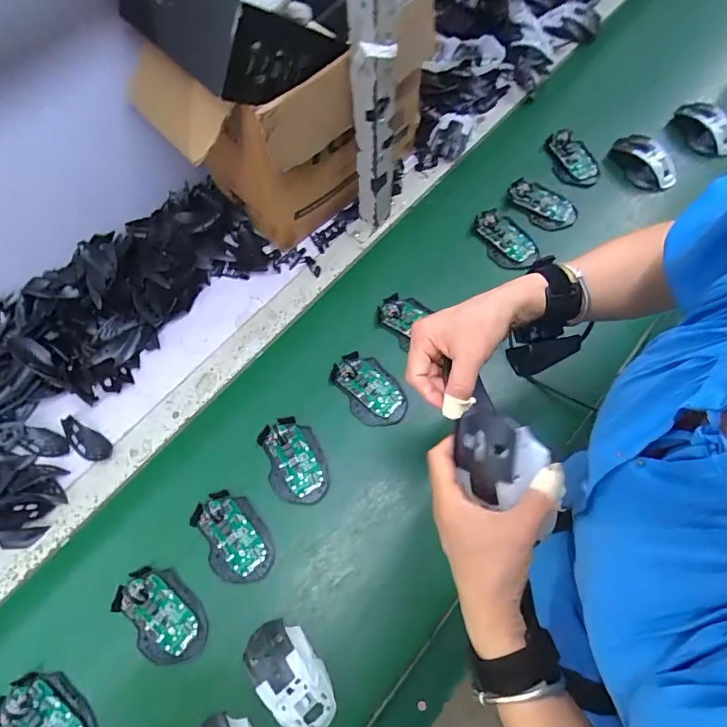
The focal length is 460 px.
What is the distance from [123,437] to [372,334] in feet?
1.213

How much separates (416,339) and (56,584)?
0.522m

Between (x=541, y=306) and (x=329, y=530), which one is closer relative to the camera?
(x=541, y=306)

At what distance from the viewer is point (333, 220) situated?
74.4 cm

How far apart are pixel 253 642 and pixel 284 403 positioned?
281 millimetres

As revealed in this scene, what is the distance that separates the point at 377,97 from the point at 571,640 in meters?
0.574

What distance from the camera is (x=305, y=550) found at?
1.816ft

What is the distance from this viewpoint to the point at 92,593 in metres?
0.542

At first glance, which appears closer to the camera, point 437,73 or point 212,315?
point 212,315

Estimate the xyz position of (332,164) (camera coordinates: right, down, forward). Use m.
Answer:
(-0.042, -0.275, 0.637)

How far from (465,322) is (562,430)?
31.8 centimetres

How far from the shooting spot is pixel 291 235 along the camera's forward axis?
0.736m

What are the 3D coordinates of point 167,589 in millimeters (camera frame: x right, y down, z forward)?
(-229, 264, 538)

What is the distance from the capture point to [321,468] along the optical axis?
0.591 m

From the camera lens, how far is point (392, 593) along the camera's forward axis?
0.541 metres

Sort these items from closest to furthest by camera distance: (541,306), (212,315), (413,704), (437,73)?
(541,306)
(413,704)
(212,315)
(437,73)

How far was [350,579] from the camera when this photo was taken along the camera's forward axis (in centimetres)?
54.3

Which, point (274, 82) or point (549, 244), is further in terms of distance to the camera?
point (549, 244)

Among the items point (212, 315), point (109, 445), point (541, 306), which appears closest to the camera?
point (541, 306)

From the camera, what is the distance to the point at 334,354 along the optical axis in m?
0.658

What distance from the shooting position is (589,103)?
0.895 meters

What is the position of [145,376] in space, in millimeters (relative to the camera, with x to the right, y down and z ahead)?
(-310, 19, 656)

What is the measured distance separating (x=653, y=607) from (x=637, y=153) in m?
0.786
